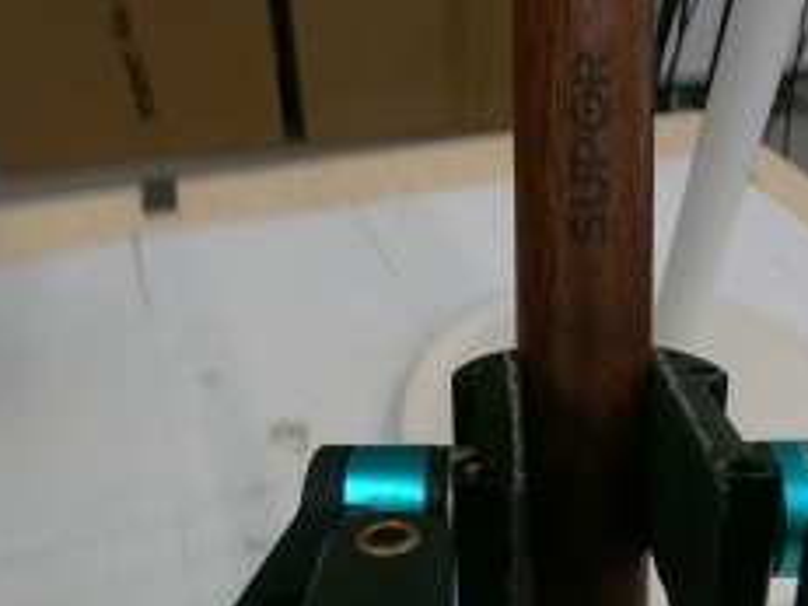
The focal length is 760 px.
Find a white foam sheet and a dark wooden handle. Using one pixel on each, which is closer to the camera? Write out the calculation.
White foam sheet: at (99, 397), depth ≈ 32.7 cm
Dark wooden handle: at (582, 12), depth ≈ 8.1 cm
Compare the depths: 8.1 < 32.7
Closer to the camera: dark wooden handle
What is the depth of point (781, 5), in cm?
20.9
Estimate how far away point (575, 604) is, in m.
0.090
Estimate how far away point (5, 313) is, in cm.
36.4
